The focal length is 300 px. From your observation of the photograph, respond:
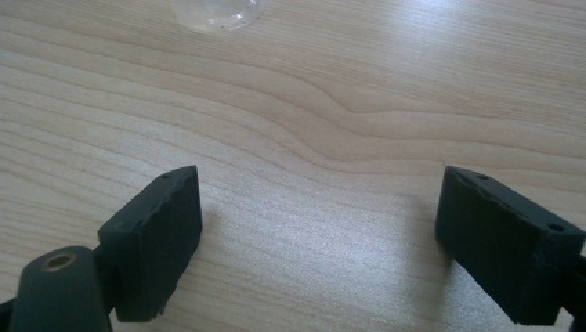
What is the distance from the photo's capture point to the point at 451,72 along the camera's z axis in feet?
0.444

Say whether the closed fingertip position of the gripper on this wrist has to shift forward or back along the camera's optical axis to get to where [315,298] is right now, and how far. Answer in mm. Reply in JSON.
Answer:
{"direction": "back", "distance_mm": 21}

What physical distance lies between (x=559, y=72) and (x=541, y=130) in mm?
38

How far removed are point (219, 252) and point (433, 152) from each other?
0.286 ft

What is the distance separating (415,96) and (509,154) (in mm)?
42

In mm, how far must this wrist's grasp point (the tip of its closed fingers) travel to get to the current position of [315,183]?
3

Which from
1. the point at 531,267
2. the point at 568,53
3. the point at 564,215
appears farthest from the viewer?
the point at 568,53

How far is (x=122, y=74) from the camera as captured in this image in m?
0.136

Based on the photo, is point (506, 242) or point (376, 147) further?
point (376, 147)

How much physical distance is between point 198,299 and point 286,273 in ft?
0.092

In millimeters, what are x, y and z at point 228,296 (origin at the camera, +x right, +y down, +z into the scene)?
(-19, 40, 92)

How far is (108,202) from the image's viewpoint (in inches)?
4.19

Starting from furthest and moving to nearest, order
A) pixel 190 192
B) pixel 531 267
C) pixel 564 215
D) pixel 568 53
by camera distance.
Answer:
pixel 568 53, pixel 564 215, pixel 190 192, pixel 531 267

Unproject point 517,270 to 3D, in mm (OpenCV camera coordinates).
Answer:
(49, 22, 64)

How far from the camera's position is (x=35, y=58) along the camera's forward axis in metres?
0.141

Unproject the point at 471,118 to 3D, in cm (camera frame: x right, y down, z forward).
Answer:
(7.5, -2.0, 12.3)

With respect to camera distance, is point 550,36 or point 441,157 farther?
point 550,36

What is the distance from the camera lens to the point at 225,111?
12.5 centimetres

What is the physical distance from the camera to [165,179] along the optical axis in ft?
0.265

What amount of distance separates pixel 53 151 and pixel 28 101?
3.2 centimetres

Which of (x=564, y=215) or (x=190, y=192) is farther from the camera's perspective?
(x=564, y=215)

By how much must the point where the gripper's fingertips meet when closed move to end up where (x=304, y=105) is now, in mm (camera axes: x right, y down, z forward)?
(-4, -34, 14)

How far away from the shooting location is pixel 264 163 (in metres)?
0.113

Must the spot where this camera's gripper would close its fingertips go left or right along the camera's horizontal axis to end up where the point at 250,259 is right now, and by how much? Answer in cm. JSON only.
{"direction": "left", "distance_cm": 2.2}

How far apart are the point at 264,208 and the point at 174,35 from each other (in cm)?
10.3

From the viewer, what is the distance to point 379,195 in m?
0.107

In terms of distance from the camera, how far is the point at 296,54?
0.463 feet
